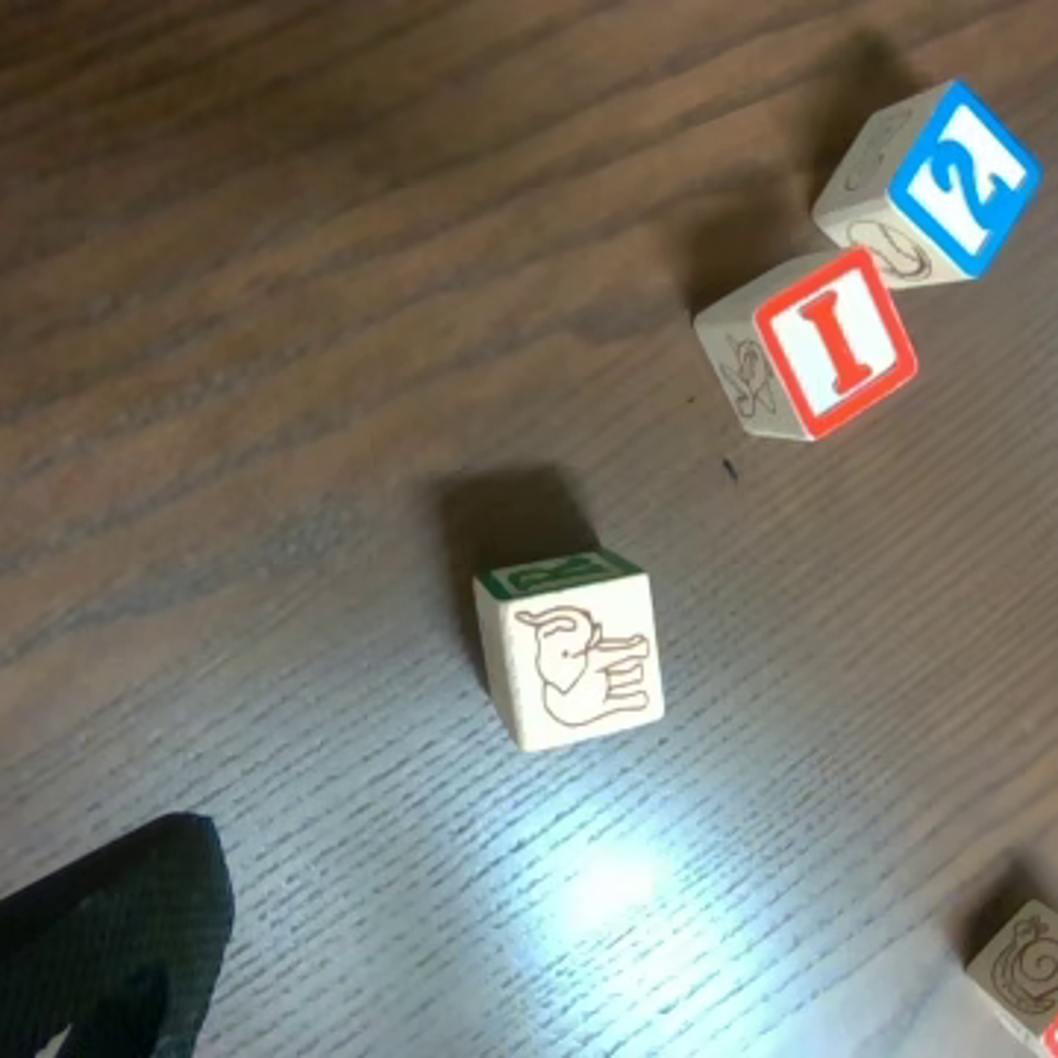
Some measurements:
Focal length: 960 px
Scanning this photo from top to bottom, which do you reach first, the block at (568, 618) or the cube at (803, 336)?
A) the cube
B) the block
A) the cube
Is the strip of image to the left of the cube at (803, 336) wider than the strip to its right?
A) no
B) yes
B) yes
To slide the cube at (803, 336) away from the block at (568, 618), which way do I push it, left or right, from the camera's view?
A) right
B) left
A) right
